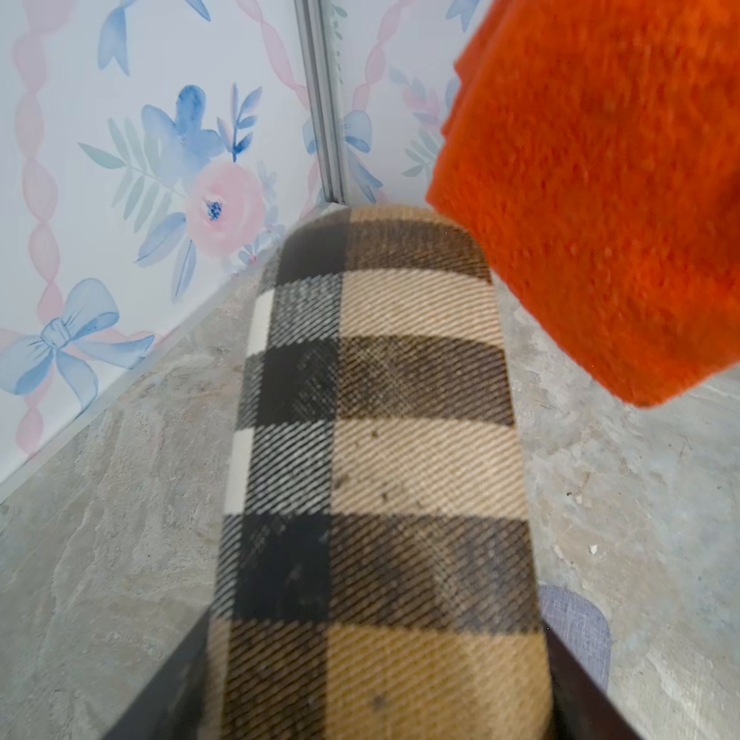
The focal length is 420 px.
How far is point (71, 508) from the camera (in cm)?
41.2
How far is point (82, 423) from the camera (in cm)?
48.7
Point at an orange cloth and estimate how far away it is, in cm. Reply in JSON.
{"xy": [629, 178], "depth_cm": 10.0}
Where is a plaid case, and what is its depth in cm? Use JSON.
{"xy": [375, 628], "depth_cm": 6.6}
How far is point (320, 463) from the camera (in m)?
0.08
